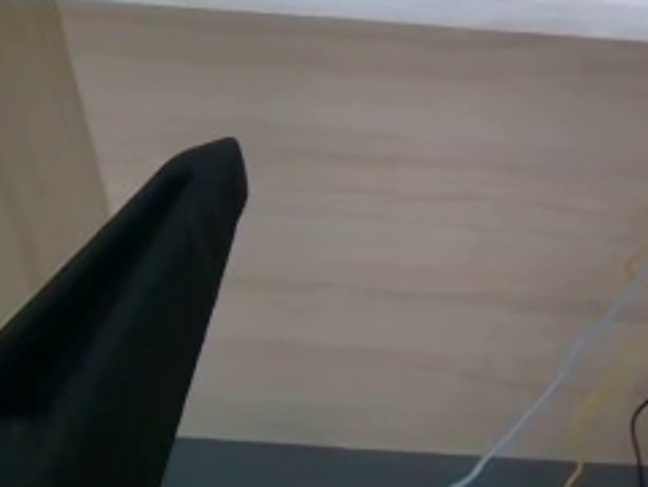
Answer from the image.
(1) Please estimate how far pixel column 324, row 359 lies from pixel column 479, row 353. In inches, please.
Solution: ~8.3 in
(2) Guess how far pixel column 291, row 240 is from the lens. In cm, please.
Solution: 106.9 cm, roughly.
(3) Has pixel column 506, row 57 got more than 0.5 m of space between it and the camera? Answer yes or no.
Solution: Yes.
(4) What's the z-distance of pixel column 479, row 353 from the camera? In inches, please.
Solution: The depth is 44.6 in.
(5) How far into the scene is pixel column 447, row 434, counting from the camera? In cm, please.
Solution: 125.7 cm.
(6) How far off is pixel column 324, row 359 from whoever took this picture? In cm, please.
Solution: It's about 120.5 cm away.
